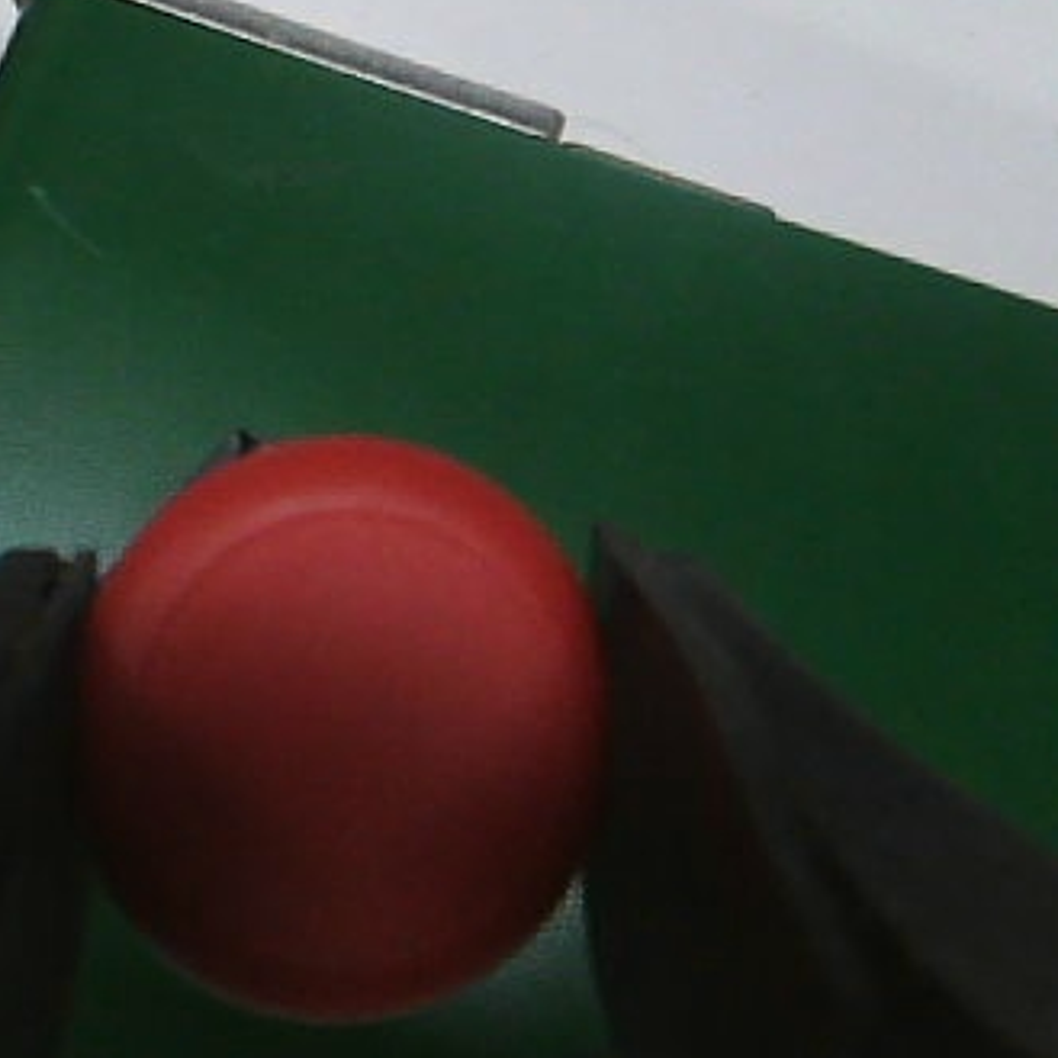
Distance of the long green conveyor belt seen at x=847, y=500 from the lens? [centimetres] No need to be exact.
21cm
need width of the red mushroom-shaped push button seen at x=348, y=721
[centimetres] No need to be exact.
4cm
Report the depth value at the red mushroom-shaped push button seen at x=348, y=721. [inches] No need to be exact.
4in
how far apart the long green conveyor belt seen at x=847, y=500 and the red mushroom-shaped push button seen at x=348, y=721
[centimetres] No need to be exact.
12cm
